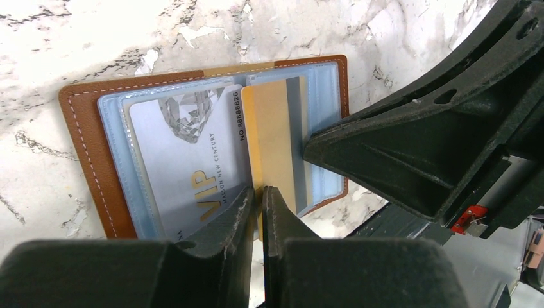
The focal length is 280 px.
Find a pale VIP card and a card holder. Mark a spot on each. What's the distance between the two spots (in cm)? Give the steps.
Pale VIP card: pixel (189, 128), depth ≈ 12.9 cm
Card holder: pixel (101, 128), depth ≈ 11.1 cm
Gap in the image plane ≈ 3.0 cm
Depth gap = 12.9 − 11.1 = 1.8 cm
Total distance = √(gap in the image plane² + depth gap²) = √(3.0² + 1.8²) = 3.5 cm
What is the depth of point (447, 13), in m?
0.256
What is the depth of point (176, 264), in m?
0.041
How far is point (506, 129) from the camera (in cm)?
10.7
